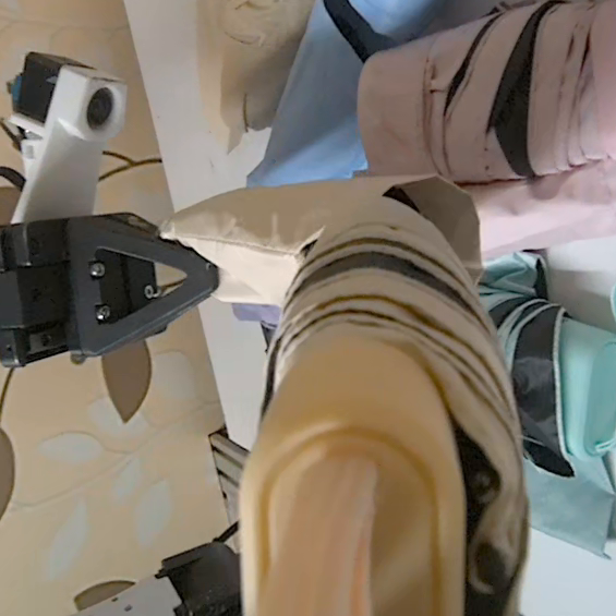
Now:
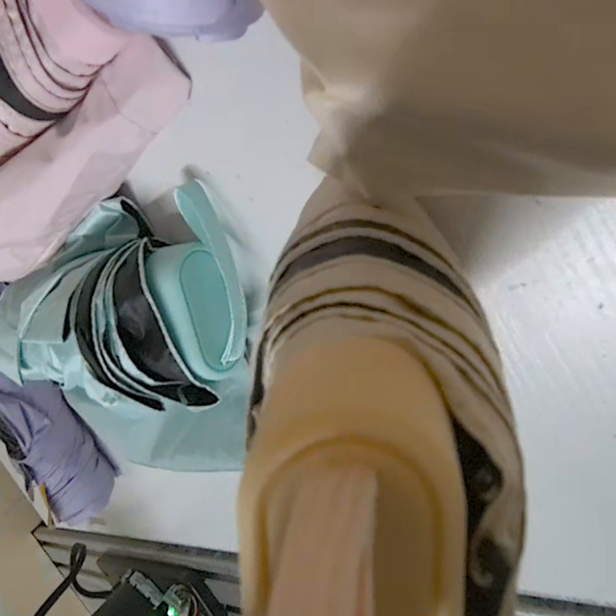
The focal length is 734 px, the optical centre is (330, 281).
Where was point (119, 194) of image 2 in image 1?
[539, 251]
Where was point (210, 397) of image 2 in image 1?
[569, 471]
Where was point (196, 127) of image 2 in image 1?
out of view
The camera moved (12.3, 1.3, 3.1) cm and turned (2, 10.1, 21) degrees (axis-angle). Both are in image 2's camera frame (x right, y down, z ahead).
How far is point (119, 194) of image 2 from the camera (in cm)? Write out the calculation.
Same point in image 1: (539, 251)
Lens distortion: small
Corrected for the turn = (539, 251) rotated by (-2, -10.1, -21) degrees = (388, 229)
Disparity in x = 388 - 119 = 269 px
Pixels from centre = 388 - 330 = 58 px
Depth = (focal length · move right - pixels from centre · move ahead) / disparity = (734 · 12.3 - 58 · 3.1) / 269 = (9028.2 - 179.8) / 269 = 8848.4 / 269 = 32.9 cm
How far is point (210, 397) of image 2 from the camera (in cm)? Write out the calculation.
Same point in image 1: (569, 471)
Lens distortion: small, but non-square pixels can throw off triangulation
Depth ≈ 31.3 cm
